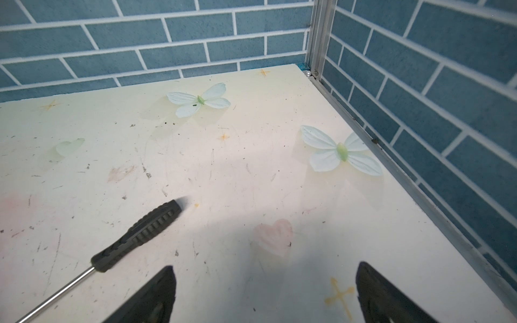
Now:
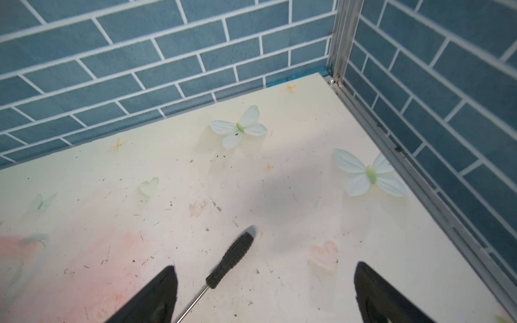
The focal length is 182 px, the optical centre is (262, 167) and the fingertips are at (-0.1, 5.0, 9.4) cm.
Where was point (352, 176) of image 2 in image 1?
[320, 152]
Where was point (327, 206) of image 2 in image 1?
[286, 180]
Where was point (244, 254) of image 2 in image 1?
[163, 229]
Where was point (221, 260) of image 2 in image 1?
[125, 234]
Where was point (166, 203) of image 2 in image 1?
[82, 165]
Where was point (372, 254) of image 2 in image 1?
[339, 238]
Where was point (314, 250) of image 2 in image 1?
[261, 229]
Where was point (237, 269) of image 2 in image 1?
[148, 248]
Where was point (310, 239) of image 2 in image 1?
[258, 216]
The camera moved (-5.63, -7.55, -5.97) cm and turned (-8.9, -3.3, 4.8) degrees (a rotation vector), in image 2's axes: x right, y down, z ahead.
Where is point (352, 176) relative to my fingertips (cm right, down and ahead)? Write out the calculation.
In image 1: (320, 152)
Lens distortion: small
Without the rotation = (320, 152) rotated by (8.9, 3.3, -4.8) degrees = (331, 117)
Parallax in y = 117 - 176 = -59 px
Pixels from centre = 117 - 167 = -50 px
Depth = (focal length * move down - pixels from centre * move ahead) / parallax = (182 * (-7.55) - (-50) * (-5.97)) / (-59) = (-1374.1 - 298.5) / (-59) = -1672.6 / (-59) = 28.3 cm
Right of the camera ~ 14.1 cm
Down from the camera ~ 1.2 cm
From the fingertips = (right, down, depth) - fingertips = (14.1, 1.2, 28.3) - (-0.1, 5.0, 9.4) = (14.2, -3.8, 18.9) cm
Would the fingertips close on that exact spot? no
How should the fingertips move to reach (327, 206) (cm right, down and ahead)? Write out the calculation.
In image 1: (286, 180)
Lens distortion: small
Without the rotation = (286, 180) rotated by (8.9, 3.3, -4.8) degrees = (297, 149)
Parallax in y = 149 - 206 = -57 px
Pixels from centre = 149 - 167 = -18 px
Depth = (focal length * move down - pixels from centre * move ahead) / parallax = (182 * (-7.55) - (-18) * (-5.97)) / (-57) = (-1374.1 - 107.46) / (-57) = -1481.56 / (-57) = 26.0 cm
Right of the camera ~ 9.3 cm
Down from the camera ~ 5.2 cm
From the fingertips = (right, down, depth) - fingertips = (9.3, 5.2, 26.0) - (-0.1, 5.0, 9.4) = (9.4, 0.2, 16.6) cm
Would the fingertips close on that exact spot? no
